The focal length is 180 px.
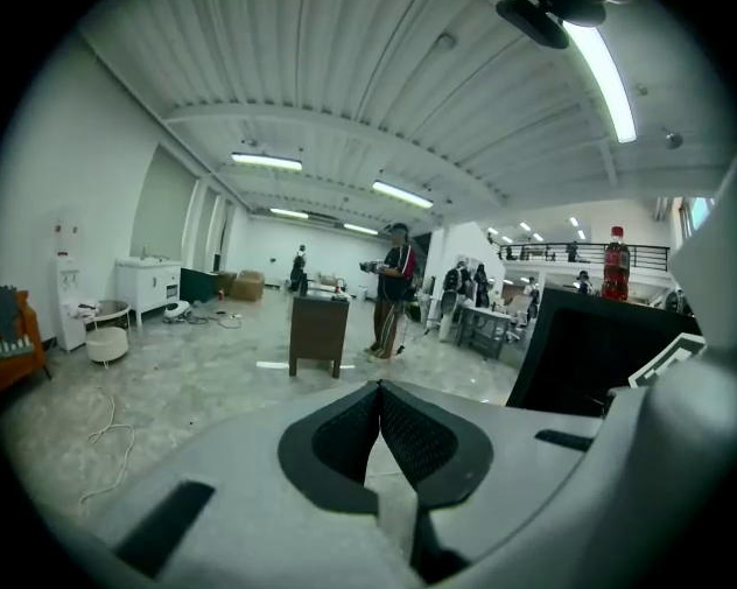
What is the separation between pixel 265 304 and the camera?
3.597m

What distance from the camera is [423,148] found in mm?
1930

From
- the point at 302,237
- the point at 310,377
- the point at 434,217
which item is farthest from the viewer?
the point at 302,237

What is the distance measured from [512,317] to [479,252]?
294.7cm

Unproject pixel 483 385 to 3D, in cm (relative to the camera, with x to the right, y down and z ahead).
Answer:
(132.3, 105.8, 169.0)

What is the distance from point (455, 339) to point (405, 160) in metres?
3.406

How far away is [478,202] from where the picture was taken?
2.894 meters

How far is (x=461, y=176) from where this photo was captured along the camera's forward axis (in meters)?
2.150

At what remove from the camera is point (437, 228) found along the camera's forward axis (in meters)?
4.473

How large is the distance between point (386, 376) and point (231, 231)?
5.662 metres

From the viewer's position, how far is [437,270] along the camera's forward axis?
13.574 ft

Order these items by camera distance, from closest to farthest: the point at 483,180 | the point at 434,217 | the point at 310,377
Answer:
the point at 310,377, the point at 483,180, the point at 434,217

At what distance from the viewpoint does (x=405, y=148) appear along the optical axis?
186.9 cm

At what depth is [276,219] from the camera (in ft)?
16.796

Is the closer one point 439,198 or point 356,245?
point 439,198

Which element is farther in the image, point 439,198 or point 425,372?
point 439,198

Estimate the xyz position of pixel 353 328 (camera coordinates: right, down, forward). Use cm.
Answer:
(-26.1, 60.8, 312.2)

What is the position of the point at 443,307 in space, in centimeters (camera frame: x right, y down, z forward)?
(138.9, 23.9, 310.4)

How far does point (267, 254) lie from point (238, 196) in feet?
6.510

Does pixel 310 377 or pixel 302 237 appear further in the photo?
pixel 302 237

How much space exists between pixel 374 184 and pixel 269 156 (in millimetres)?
1724

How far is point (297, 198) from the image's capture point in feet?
14.558

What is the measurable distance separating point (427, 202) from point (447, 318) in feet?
7.069
